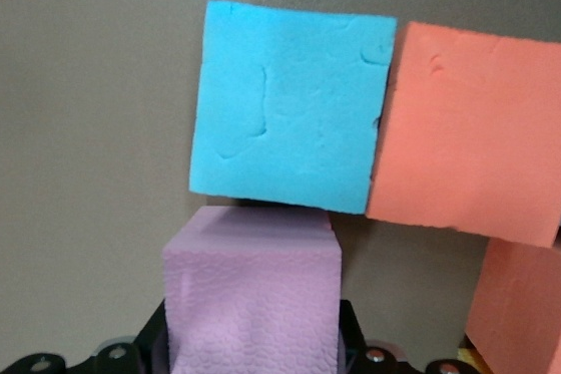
Sideways bump of the orange block @ 486,112 with the gripper: trailing edge is right or left, camera view?
left
If this shot were printed on clear film and looked at from the back, would the pink block @ 252,273 appear on the left or right of the orange block @ 486,112?
right
